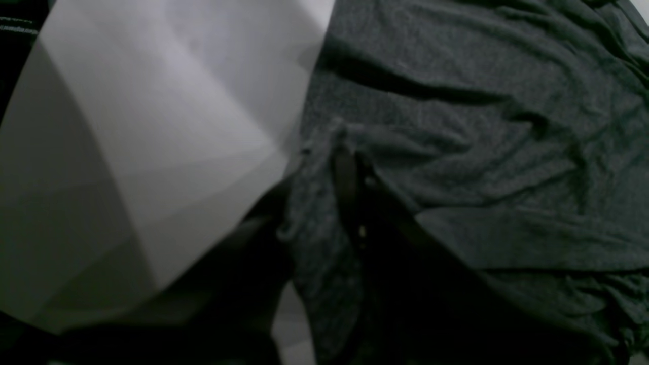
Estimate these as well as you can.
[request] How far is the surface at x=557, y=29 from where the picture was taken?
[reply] About 281 millimetres
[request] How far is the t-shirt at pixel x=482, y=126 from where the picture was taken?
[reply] About 255 millimetres
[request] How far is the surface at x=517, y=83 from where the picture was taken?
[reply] About 269 millimetres
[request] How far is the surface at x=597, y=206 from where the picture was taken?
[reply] About 268 millimetres
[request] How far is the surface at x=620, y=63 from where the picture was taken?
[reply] About 292 millimetres
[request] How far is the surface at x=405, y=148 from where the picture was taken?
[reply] About 236 millimetres
